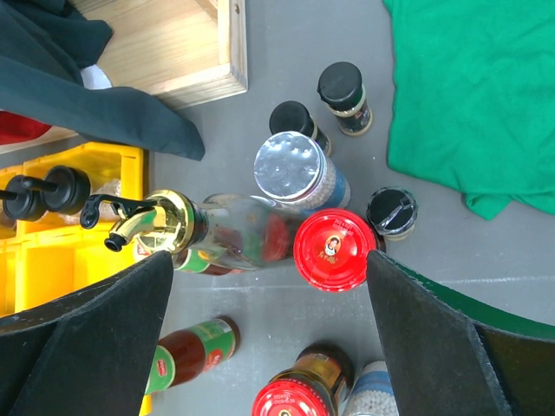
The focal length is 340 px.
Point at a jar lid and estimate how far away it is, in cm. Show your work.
Pixel: (334, 240)
Endpoints: (319, 289), (347, 210)
Span in pixels = sqrt((347 - 319)^2 + (289 - 210)^2) = 84 px
Physical span: about 6.5 cm
Distance = focal length * physical span / span in pixels = 340 * 6.5 / 84 = 26.3 cm
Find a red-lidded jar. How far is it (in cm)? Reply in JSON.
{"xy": [310, 389], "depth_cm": 26.6}
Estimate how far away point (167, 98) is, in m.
0.471
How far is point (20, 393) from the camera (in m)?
0.064
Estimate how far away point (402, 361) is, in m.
0.104
